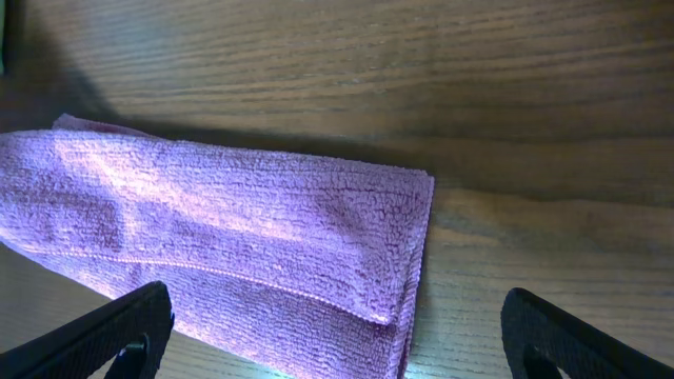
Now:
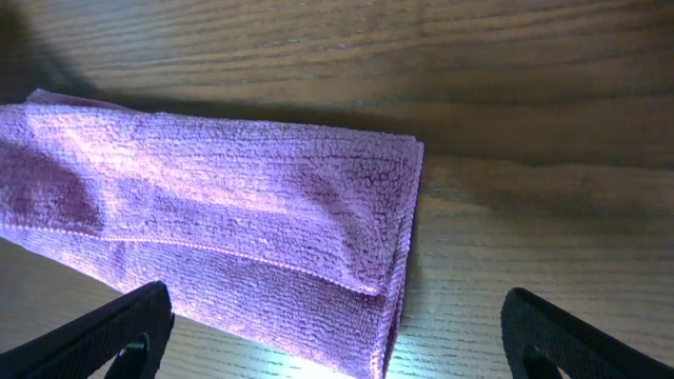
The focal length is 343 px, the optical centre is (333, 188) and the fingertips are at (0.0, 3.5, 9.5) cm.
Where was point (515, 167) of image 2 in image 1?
[522, 202]
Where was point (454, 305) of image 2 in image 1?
[463, 335]
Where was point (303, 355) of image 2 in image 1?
out of view
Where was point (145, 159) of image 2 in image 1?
[166, 185]
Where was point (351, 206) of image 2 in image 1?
[364, 237]
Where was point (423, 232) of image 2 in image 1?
[433, 261]
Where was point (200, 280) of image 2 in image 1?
[215, 304]
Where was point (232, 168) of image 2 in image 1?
[250, 197]
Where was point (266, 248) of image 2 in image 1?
[281, 275]
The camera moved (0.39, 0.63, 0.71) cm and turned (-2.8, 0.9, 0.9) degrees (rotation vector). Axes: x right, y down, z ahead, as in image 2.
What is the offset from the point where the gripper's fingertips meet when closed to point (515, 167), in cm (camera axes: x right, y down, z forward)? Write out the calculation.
Match in image 1: (522, 202)
Lens distortion: small
Corrected for the turn = (522, 202) rotated by (2.8, -0.9, -0.9) degrees = (515, 182)
Parallax in y = 182 - 167 = 15 px
Pixels from centre = 182 - 188 = -6 px
Depth = (focal length * move down - pixels from centre * move ahead) / parallax = (343 * 0.63 - (-6) * 0.71) / 15 = (216.09 - (-4.26)) / 15 = 220.35 / 15 = 14.7 cm
Right of the camera = (x - centre x) * depth / focal length = (515 - 333) * 14.7 / 343 = 7.8 cm
Down from the camera = (y - centre y) * depth / focal length = (167 - 188) * 14.7 / 343 = -0.9 cm
From the fingertips = (right, down, depth) - fingertips = (7.8, -0.9, 14.7) - (0.0, 3.5, 9.5) = (7.8, -4.4, 5.2) cm
If I closed now, would that point be between the fingertips? no
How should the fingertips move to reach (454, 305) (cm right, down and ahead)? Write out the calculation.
Match in image 1: (463, 335)
Lens distortion: small
Corrected for the turn = (463, 335) rotated by (2.8, -0.9, -0.9) degrees = (457, 313)
Parallax in y = 313 - 305 = 8 px, too small to triangulate
Depth ≈ 15.3 cm
Right of the camera = (x - centre x) * depth / focal length = (454 - 333) * 15.3 / 343 = 5.4 cm
Down from the camera = (y - centre y) * depth / focal length = (305 - 188) * 15.3 / 343 = 5.2 cm
From the fingertips = (right, down, depth) - fingertips = (5.4, 5.2, 15.3) - (0.0, 3.5, 9.5) = (5.4, 1.7, 5.8) cm
If I closed now, would that point be between the fingertips? no
